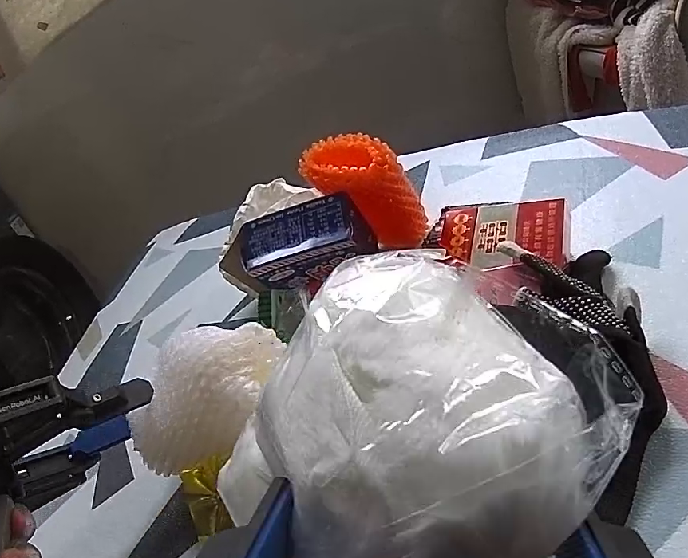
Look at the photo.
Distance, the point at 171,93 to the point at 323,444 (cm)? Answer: 120.4cm
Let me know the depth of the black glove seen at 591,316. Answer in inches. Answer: 8.7in
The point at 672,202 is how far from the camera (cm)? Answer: 31.2cm
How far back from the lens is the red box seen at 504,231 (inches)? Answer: 12.2in
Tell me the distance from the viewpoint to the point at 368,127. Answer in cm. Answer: 124.2cm
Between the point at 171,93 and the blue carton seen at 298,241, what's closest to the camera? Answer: the blue carton seen at 298,241
